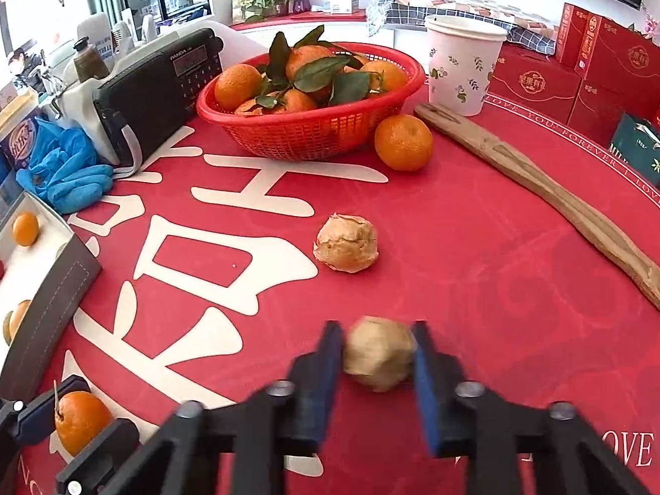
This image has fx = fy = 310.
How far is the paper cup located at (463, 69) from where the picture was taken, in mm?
212
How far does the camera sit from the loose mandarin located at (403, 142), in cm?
17.6
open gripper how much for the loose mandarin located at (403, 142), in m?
0.037
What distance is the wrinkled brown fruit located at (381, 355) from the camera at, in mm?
103
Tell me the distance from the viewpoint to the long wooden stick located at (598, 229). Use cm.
15.9
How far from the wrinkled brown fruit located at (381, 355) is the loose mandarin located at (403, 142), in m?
0.126
